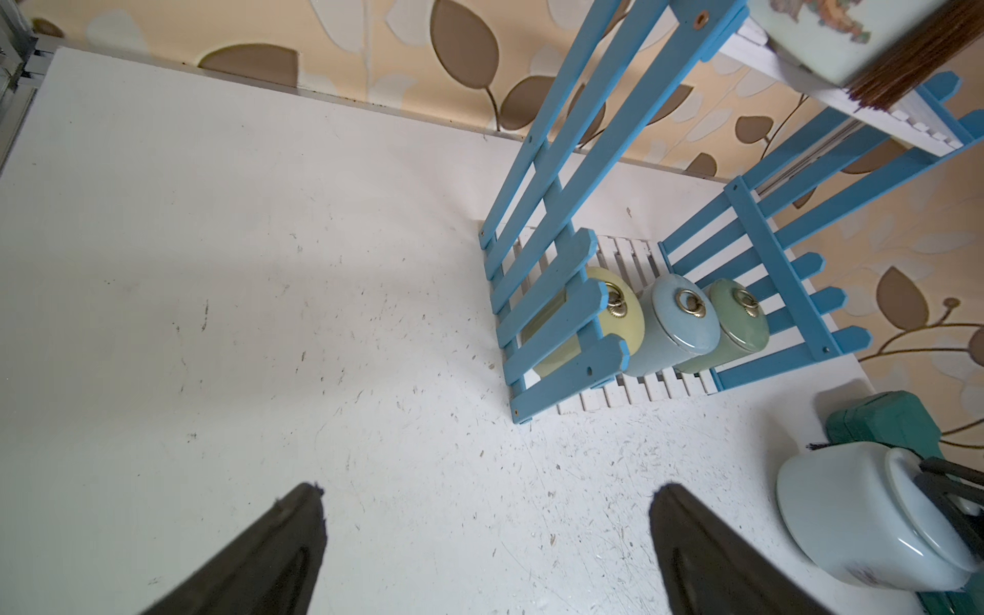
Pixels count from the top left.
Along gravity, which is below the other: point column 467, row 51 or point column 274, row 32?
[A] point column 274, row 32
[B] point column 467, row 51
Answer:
A
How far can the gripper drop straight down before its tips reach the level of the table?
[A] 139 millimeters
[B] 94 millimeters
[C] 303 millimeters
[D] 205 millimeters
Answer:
D
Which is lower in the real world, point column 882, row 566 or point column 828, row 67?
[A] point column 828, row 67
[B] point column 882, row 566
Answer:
B
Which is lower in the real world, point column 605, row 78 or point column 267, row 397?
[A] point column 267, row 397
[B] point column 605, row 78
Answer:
A
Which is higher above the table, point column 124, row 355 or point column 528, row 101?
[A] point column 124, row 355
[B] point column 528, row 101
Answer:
B
